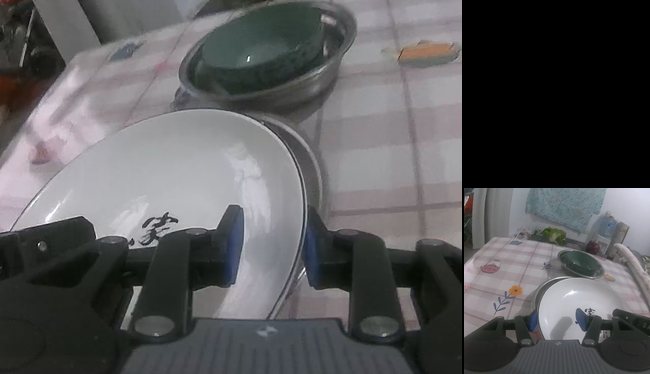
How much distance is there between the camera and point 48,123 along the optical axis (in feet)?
1.651

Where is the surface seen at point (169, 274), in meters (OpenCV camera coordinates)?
(-0.013, 0.019, 0.079)

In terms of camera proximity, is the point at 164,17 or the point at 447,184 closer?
the point at 447,184

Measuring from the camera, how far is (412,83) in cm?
29.0

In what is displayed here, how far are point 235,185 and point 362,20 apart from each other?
313mm

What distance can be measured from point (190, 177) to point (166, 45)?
39.0 centimetres

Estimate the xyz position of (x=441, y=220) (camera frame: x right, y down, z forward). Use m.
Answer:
(0.126, 0.024, 0.206)

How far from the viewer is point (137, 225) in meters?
0.203

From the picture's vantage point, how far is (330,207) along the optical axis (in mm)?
246

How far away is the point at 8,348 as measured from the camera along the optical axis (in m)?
0.050

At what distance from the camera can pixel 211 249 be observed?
0.098 metres

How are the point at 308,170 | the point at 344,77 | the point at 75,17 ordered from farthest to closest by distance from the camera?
the point at 75,17, the point at 344,77, the point at 308,170

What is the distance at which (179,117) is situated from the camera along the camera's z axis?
20.6cm

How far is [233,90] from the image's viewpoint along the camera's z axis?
30.1 centimetres

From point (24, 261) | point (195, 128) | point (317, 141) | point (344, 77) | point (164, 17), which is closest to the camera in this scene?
point (24, 261)

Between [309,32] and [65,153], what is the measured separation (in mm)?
308

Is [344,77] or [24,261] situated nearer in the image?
[24,261]

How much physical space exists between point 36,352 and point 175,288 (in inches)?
1.22

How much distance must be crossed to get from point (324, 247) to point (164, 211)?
4.70 inches

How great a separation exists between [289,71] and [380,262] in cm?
23.2

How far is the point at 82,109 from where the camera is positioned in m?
0.484

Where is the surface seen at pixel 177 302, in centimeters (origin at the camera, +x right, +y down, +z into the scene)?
(-1.0, 2.2, 6.9)

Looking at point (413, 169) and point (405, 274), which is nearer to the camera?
point (405, 274)
